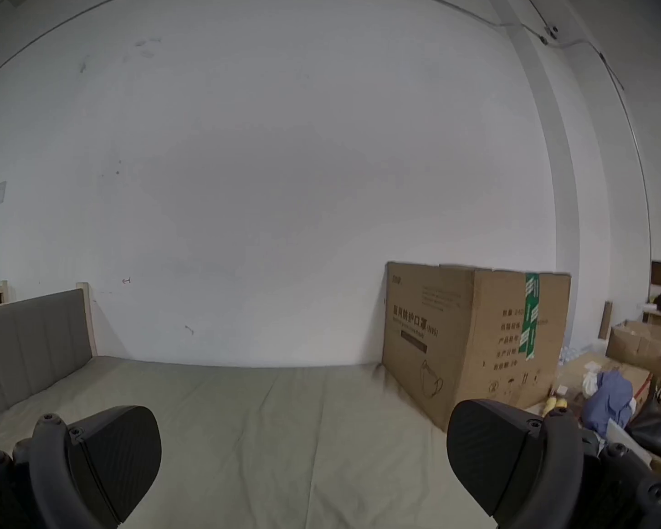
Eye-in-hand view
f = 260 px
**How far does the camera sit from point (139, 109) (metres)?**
About 0.936 m.

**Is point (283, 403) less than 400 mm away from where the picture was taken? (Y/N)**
N.

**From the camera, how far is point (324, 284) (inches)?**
About 45.2 in.

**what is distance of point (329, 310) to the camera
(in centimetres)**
About 115.8 cm.

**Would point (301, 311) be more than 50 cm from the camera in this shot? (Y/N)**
Y.

